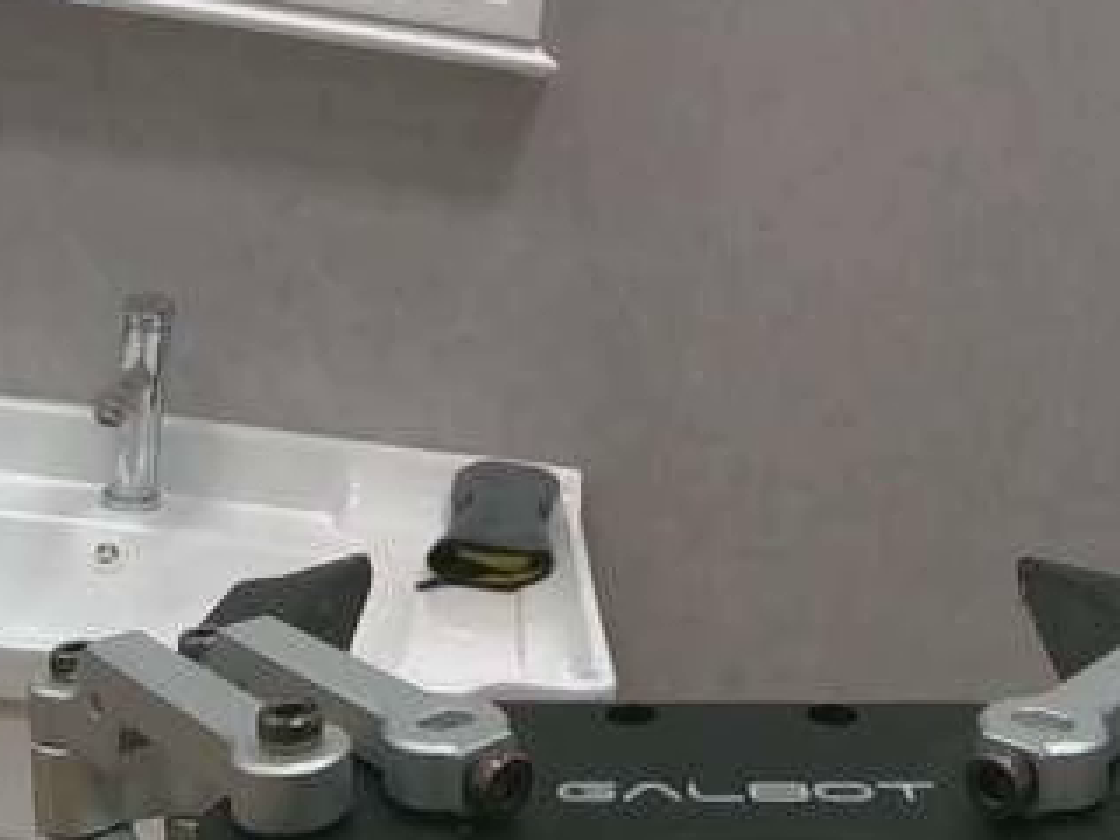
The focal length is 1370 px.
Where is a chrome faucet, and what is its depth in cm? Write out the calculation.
Pixel: (131, 407)
Edges: (124, 509), (137, 296)
Span in pixels = sqrt((137 - 124)^2 + (509 - 296)^2) = 213 px
Actual span ≈ 18.8 cm
Distance = focal length * actual span / span in pixels = 1370 * 18.8 / 213 = 120.9 cm
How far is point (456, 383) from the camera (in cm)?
123.7
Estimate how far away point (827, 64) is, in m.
1.213
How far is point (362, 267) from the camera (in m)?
1.220
